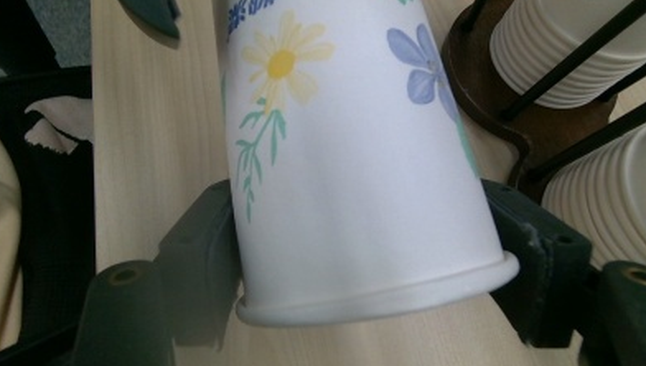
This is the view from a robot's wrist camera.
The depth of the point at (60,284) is 23 cm.
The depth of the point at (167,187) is 19 cm.
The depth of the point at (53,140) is 27 cm.
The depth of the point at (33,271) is 22 cm.
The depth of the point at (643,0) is 12 cm.
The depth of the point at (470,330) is 18 cm.
